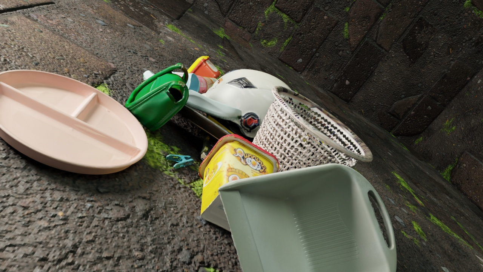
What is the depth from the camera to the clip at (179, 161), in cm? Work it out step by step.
Edge pixels: (165, 159), (194, 161)
Actual size parallel to the image plane ≈ 5.0 cm
Apparent size = √((194 − 165)² + (161 − 159)²) = 29 px
Focal length ≈ 350 px
Depth = focal length × actual size ÷ apparent size = 350 × 5.0 ÷ 29 = 60.3 cm
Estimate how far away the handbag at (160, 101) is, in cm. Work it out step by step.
Edge pixels: (135, 116), (187, 69)
Actual size parallel to the image plane ≈ 13.3 cm
Apparent size = √((187 − 135)² + (116 − 69)²) = 70 px
Depth = focal length × actual size ÷ apparent size = 350 × 13.3 ÷ 70 = 66.5 cm
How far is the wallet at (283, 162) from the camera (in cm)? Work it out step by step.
Edge pixels: (265, 149), (299, 168)
Actual size parallel to the image plane ≈ 10.0 cm
Apparent size = √((299 − 265)² + (168 − 149)²) = 39 px
Depth = focal length × actual size ÷ apparent size = 350 × 10.0 ÷ 39 = 89.7 cm
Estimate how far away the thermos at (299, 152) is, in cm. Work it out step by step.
Edge pixels: (256, 135), (343, 155)
Actual size parallel to the image plane ≈ 22.7 cm
Apparent size = √((343 − 256)² + (155 − 135)²) = 89 px
Depth = focal length × actual size ÷ apparent size = 350 × 22.7 ÷ 89 = 89.3 cm
